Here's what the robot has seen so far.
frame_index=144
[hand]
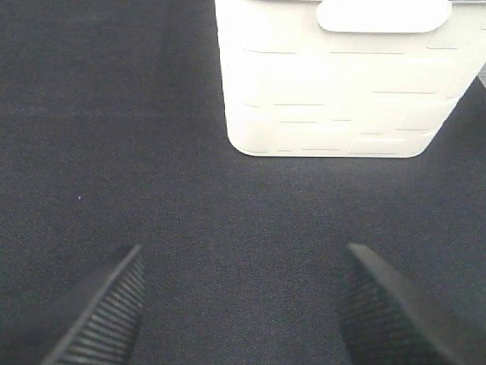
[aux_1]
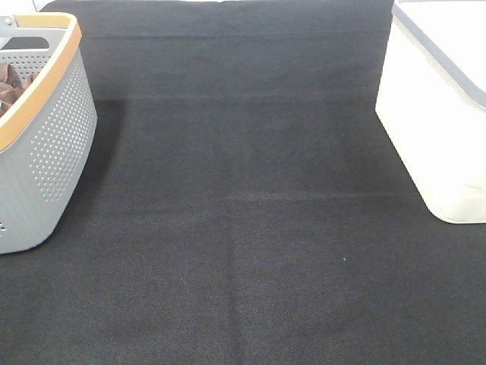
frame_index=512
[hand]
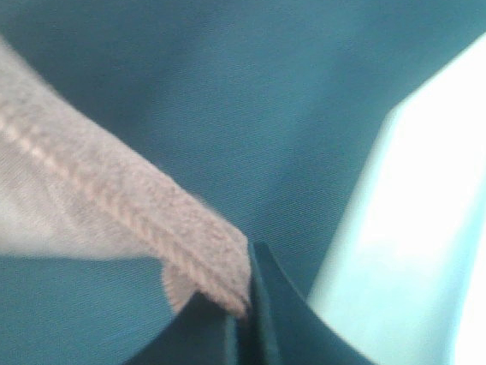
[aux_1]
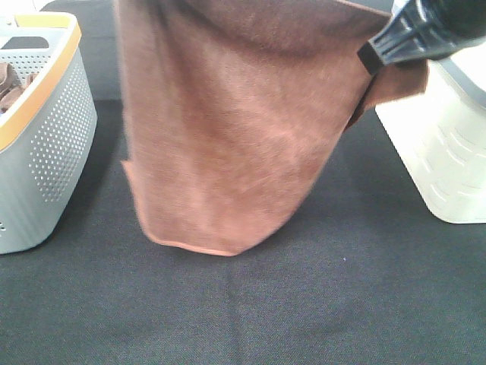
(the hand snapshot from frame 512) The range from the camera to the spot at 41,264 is 36 centimeters.
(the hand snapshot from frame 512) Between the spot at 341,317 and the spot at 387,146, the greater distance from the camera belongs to the spot at 387,146.
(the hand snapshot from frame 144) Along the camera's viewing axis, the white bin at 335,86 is 36 centimeters out.
